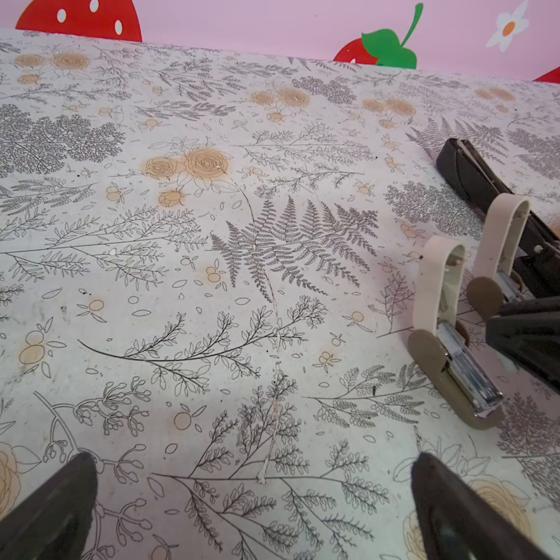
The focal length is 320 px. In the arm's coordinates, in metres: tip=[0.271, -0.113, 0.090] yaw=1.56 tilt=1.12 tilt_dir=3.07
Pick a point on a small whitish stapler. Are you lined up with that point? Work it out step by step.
Small whitish stapler: at (441, 354)
Spot straight below the gripper: (231, 504)
Error right in the image ≈ 0.126 m
Error up in the image ≈ 0.073 m
Image right, in the arm's axes = (cos(yaw), sin(yaw)) = (cos(1.56), sin(1.56)) = (0.011, 1.000)
Image up, in the arm's axes = (-sin(yaw), cos(yaw)) = (-1.000, 0.011)
Move = error right * image right + error up * image up = 0.126 * (0.011, 1.000) + 0.073 * (-1.000, 0.011) = (-0.072, 0.127) m
Goal = tip + move = (0.271, -0.113) + (-0.072, 0.127) = (0.199, 0.014) m
Length of the move = sqrt((-0.072)^2 + 0.127^2) = 0.146 m
Lined up (within 0.02 m)? 0.146 >= 0.02, so no
